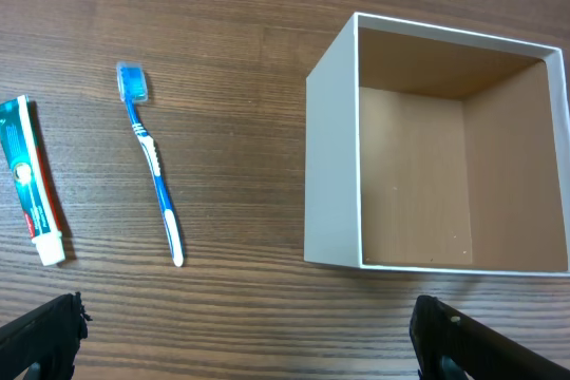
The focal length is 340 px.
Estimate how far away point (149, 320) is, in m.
0.286
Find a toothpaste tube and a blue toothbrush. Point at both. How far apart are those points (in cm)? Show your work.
Toothpaste tube: pixel (10, 114), depth: about 28.4 cm
Blue toothbrush: pixel (132, 82), depth: about 30.4 cm
Difference across the image: about 10.2 cm
Depth difference = 30.4 - 28.4 = 2.0 cm
Distance = sqrt(difference across the image^2 + depth difference^2) = sqrt(10.2^2 + 2.0^2) = 10.4 cm
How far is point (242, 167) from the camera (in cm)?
32.0
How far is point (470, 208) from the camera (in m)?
0.354
